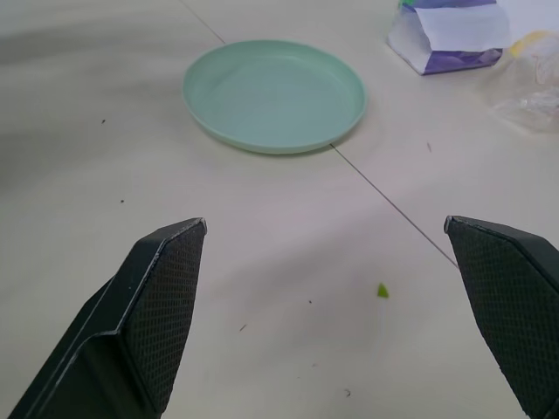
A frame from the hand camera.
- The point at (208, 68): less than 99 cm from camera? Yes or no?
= Yes
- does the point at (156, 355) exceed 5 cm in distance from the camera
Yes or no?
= Yes
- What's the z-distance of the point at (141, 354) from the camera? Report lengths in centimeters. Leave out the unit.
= 6.3
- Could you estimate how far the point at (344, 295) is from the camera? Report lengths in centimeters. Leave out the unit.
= 25.2
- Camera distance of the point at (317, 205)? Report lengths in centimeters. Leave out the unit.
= 30.9
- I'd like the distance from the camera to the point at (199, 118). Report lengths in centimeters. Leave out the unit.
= 34.4
